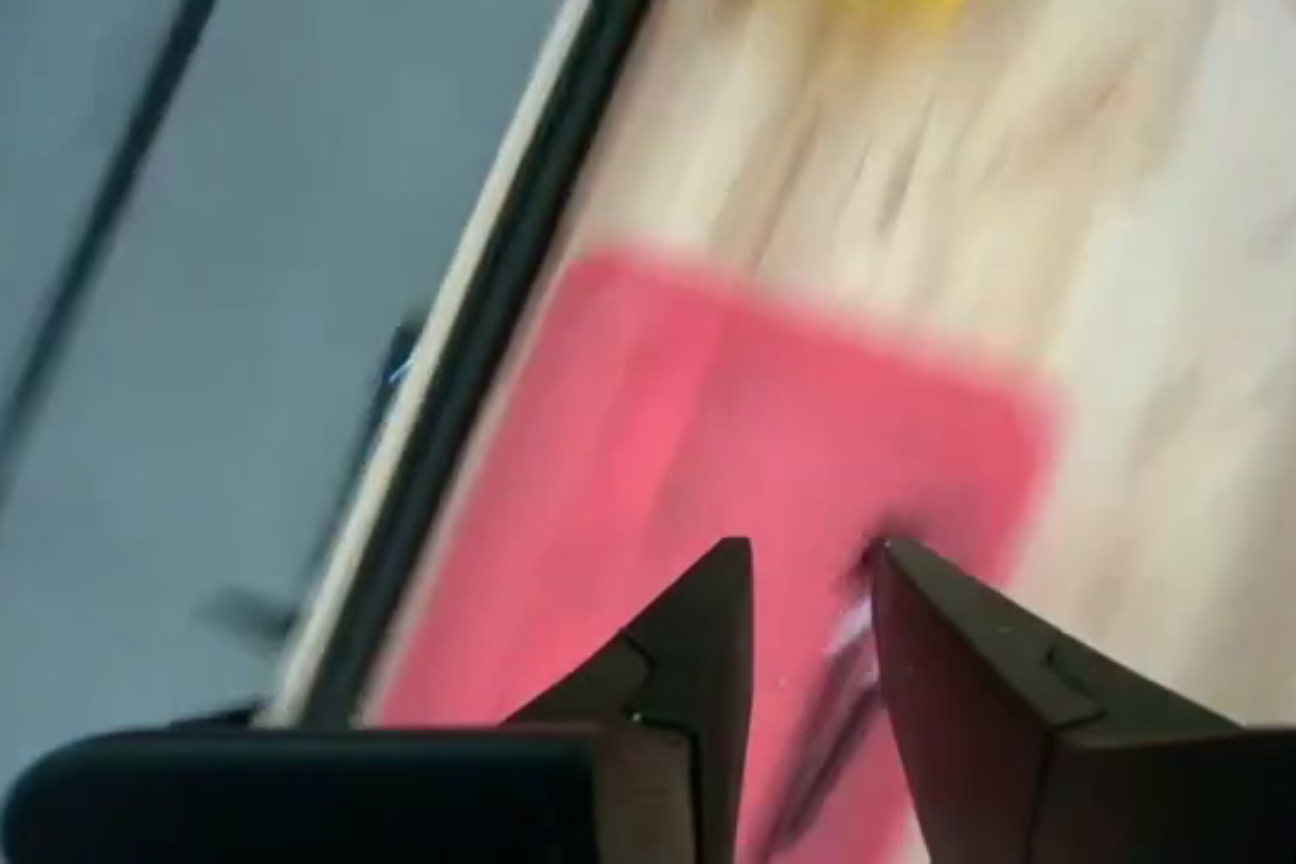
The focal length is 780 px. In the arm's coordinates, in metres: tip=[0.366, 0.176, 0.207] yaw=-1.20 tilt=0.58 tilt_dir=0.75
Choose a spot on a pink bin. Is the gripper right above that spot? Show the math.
Pink bin: at (702, 457)
Going straight down, the gripper lands at: (902, 582)
Gap right in the image ≈ -0.085 m
Gap up in the image ≈ 0.055 m
Image right, in the arm's axes = (cos(yaw), sin(yaw)) = (cos(-1.20), sin(-1.20)) = (0.362, -0.932)
Image up, in the arm's axes = (-sin(yaw), cos(yaw)) = (0.932, 0.362)
Move = gap right × image right + gap up × image up = -0.085 × (0.362, -0.932) + 0.055 × (0.932, 0.362) = (0.020, 0.099) m
Goal = tip + move = (0.366, 0.176) + (0.020, 0.099) = (0.386, 0.275) m
Length of the move = √(0.020² + 0.099²) = 0.101 m
Lined up (within 0.02 m)? 0.101 ≥ 0.02, so no
